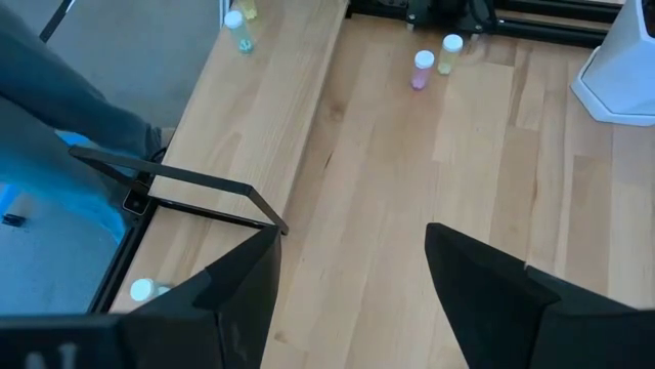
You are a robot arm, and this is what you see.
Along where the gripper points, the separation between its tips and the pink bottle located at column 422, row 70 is 0.411 m.
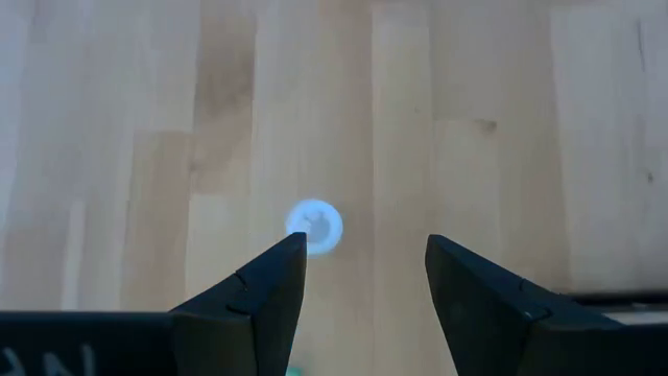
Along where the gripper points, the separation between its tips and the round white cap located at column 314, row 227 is 0.131 m.
